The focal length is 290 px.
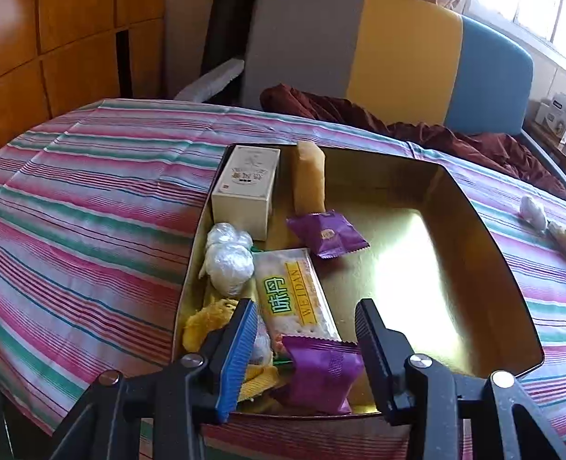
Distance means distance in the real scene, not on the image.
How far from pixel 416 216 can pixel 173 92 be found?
4.466ft

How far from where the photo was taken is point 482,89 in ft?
2.56

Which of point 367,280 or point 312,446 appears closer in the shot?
point 312,446

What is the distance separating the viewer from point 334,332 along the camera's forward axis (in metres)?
0.20

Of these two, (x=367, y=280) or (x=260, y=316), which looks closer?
(x=260, y=316)

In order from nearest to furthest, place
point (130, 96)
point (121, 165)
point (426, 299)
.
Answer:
1. point (426, 299)
2. point (121, 165)
3. point (130, 96)

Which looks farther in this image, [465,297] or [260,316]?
[465,297]

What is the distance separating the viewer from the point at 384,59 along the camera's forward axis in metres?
0.81

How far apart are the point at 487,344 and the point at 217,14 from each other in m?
1.23

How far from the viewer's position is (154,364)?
18.8cm

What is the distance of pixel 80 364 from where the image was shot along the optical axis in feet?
0.57

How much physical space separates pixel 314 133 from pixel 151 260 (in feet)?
1.08

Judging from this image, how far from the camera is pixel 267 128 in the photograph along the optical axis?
0.46m

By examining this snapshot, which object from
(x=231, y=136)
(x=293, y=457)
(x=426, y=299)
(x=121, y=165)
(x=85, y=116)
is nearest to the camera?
(x=293, y=457)

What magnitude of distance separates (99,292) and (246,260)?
0.15 meters

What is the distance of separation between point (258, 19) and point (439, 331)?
3.446 feet

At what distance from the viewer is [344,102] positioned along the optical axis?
586 millimetres

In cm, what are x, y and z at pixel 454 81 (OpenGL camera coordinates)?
(60.1, 53.2, -79.1)

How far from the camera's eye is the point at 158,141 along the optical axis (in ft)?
1.38

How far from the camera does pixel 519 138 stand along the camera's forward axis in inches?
32.45

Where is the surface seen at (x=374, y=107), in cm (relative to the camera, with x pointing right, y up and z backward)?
(31.5, 43.1, -90.5)

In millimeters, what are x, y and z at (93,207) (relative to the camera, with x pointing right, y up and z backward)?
(-238, 28, -305)

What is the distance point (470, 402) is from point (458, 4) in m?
1.40
